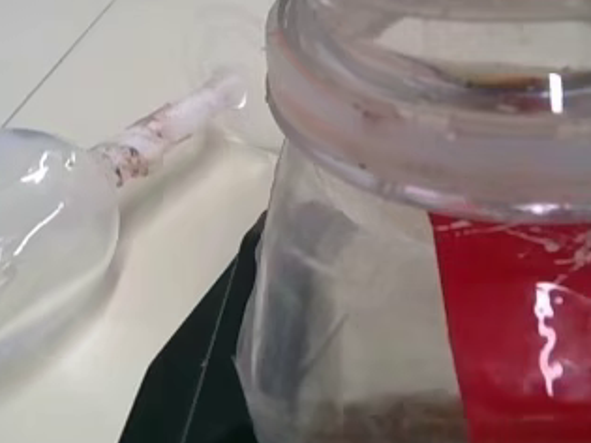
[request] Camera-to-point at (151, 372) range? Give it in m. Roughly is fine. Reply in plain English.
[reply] That's 0.07 m.
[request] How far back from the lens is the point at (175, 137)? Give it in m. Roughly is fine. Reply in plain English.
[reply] That's 0.28 m.
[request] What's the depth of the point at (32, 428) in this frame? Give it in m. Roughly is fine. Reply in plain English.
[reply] That's 0.24 m.
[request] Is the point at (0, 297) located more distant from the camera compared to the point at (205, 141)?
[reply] no
